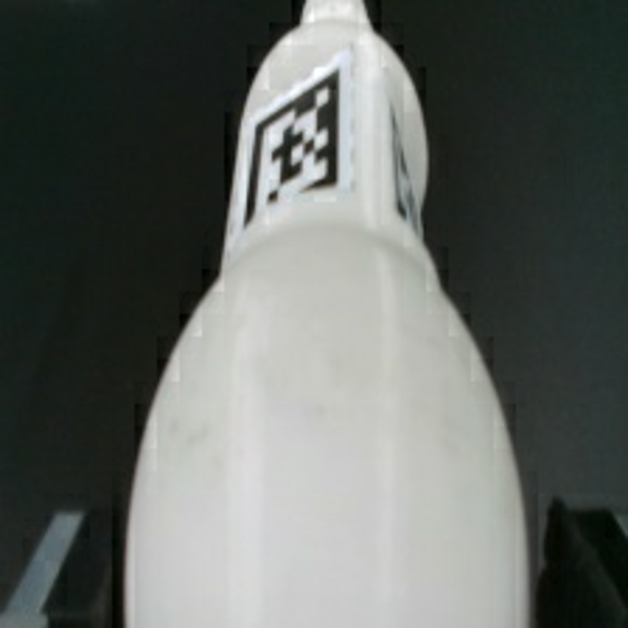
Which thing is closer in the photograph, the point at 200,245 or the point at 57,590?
the point at 57,590

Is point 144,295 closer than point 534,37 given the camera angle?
Yes

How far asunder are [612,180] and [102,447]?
6.02 inches

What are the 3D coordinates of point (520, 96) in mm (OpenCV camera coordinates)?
(67, -40, 149)

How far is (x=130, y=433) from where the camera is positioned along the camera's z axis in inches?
4.22

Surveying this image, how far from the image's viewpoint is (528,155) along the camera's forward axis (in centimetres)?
14.1

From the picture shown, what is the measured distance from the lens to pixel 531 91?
150 millimetres

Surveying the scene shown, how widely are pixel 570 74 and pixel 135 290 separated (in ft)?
0.48

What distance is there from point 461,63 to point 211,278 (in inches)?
3.72

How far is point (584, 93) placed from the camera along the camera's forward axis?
0.15 metres

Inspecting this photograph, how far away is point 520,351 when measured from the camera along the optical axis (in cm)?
11.9

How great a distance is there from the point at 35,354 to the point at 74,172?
0.113 ft

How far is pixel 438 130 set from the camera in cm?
14.3

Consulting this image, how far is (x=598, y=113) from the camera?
0.15m

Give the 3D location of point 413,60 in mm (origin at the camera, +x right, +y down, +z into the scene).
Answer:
(33, -48, 152)

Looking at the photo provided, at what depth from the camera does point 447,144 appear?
0.462ft

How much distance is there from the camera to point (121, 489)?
10.3 centimetres

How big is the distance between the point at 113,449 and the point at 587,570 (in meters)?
0.10

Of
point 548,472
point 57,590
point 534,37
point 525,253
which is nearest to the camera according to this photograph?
point 57,590

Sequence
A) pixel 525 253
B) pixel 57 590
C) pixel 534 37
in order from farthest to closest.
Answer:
1. pixel 534 37
2. pixel 525 253
3. pixel 57 590

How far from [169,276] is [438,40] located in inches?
4.01

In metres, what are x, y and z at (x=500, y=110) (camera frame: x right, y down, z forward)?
(0.060, -0.037, 0.147)

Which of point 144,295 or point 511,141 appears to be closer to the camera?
point 144,295
